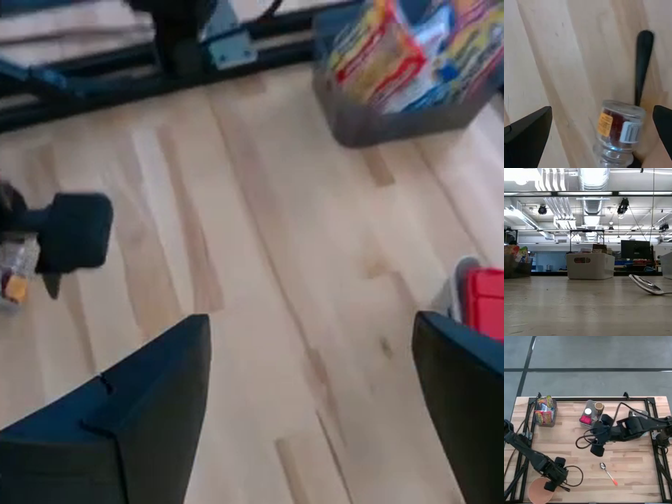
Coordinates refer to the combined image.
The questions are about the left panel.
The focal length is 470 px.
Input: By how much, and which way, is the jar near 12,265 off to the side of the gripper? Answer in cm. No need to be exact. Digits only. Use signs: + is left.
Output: 25
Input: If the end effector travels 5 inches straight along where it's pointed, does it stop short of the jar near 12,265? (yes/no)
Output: yes
